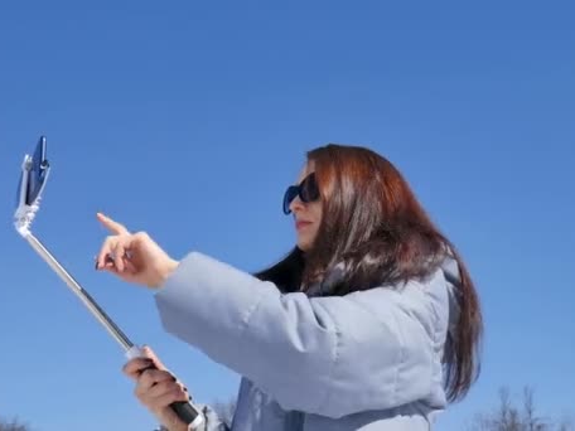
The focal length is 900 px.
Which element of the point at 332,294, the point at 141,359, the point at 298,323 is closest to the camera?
the point at 298,323

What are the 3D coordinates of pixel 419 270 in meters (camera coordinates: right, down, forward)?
(0.30, 0.12, 2.04)

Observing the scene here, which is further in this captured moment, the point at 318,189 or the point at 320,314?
the point at 318,189

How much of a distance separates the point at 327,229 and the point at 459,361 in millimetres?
495

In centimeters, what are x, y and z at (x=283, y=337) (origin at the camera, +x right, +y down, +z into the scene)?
(-1, 23, 170)

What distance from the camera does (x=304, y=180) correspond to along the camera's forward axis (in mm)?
2379

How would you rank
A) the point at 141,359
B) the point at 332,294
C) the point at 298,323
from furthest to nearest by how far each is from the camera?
1. the point at 141,359
2. the point at 332,294
3. the point at 298,323

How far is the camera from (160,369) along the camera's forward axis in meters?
2.46

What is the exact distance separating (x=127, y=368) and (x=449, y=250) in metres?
0.91

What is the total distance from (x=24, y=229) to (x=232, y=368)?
77 centimetres

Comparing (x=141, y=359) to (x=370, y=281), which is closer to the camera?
(x=370, y=281)

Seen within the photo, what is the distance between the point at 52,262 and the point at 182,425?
2.01 feet

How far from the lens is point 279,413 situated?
6.81ft

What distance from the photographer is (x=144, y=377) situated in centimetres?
242

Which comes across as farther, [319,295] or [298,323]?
[319,295]

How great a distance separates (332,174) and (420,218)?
251mm

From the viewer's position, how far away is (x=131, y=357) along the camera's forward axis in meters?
2.41

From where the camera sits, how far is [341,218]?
7.24 ft

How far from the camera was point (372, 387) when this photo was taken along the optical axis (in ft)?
5.86

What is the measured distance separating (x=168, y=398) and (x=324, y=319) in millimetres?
872

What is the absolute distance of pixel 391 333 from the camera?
180 cm

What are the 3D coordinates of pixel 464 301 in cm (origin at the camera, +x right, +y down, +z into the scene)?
(44, 21, 223)

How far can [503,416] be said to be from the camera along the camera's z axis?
121 ft
